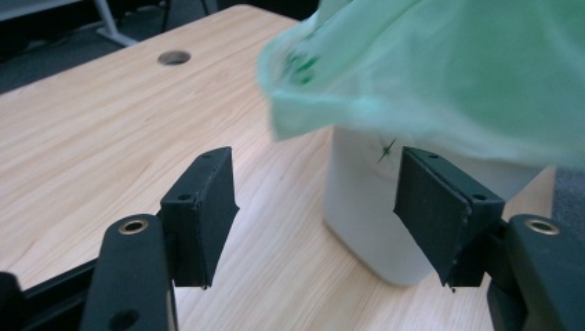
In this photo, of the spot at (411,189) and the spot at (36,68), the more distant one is the spot at (36,68).
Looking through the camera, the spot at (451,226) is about 7.8 cm away.
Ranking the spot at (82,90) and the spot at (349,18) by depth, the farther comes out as the spot at (82,90).
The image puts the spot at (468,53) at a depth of 12.9 cm.
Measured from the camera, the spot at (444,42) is 13.0 cm away.
